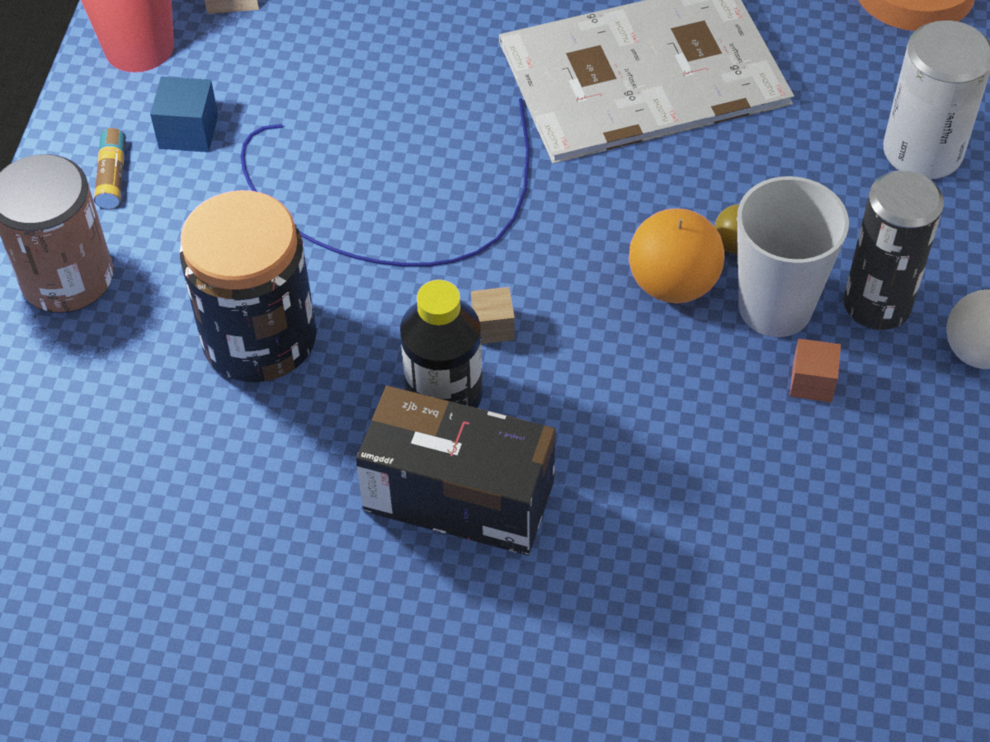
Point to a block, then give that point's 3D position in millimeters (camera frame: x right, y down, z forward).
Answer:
(184, 114), at (-253, -209, 1469)

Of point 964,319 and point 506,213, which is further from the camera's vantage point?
point 506,213

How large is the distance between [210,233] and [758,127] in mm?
491

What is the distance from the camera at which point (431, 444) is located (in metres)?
1.250

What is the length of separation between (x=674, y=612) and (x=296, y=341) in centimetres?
34.5

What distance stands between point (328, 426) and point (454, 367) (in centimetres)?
12.1

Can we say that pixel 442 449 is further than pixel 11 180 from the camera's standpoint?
No

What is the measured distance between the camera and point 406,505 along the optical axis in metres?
1.278

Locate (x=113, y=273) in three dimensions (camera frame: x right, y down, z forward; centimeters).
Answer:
(-30.3, -7.8, 143.1)

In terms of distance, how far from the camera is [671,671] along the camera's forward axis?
1.232 meters

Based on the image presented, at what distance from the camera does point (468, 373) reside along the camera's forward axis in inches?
51.34

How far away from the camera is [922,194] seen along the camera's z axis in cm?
129.4

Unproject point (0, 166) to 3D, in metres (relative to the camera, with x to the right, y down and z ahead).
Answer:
(-0.741, -0.307, 2.705)

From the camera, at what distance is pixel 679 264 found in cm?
135.7

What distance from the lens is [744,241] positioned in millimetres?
1310

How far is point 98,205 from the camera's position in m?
1.464

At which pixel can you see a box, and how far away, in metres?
[456,469], 1.238 metres

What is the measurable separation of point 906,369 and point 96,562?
24.31 inches

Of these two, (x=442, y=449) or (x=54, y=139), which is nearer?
(x=442, y=449)
